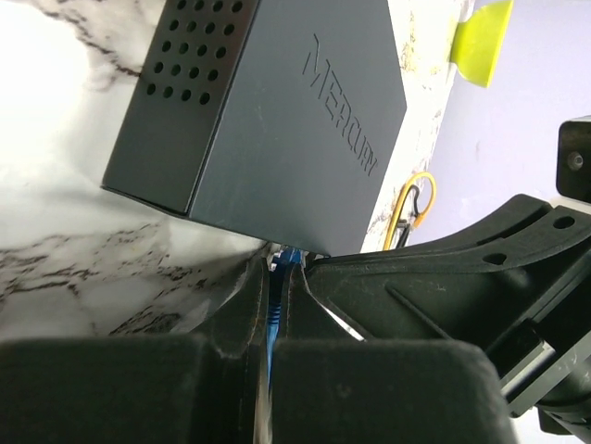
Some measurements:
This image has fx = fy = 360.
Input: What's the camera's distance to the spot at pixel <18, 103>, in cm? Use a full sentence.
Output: The range from the camera to the spot at pixel <18, 103> is 6.1 cm.
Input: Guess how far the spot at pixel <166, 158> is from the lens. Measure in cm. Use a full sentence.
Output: The estimated depth of the spot at pixel <166, 158> from the camera is 7.3 cm.
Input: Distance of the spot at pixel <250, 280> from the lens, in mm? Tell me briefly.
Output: The spot at pixel <250, 280> sits 115 mm from the camera.
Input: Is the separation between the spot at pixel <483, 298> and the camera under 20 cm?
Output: yes
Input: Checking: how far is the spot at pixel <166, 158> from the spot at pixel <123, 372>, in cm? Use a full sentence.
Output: Measured in 3D, the distance from the spot at pixel <166, 158> to the spot at pixel <123, 372> is 5.0 cm.
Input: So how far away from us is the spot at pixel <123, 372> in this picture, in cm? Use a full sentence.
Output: Looking through the camera, the spot at pixel <123, 372> is about 3.1 cm away.
